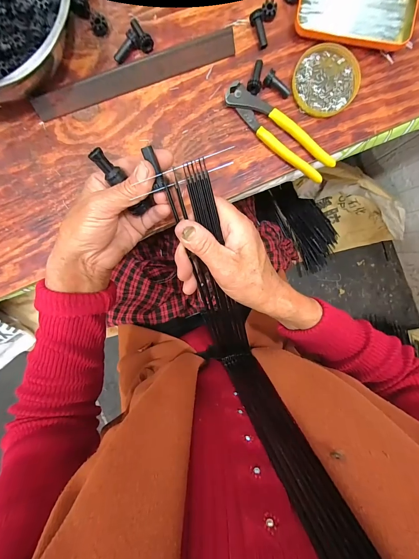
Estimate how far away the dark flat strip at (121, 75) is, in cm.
33.1
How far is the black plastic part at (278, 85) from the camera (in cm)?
33.9
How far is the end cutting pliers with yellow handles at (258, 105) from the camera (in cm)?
34.1
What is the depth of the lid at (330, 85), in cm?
33.9
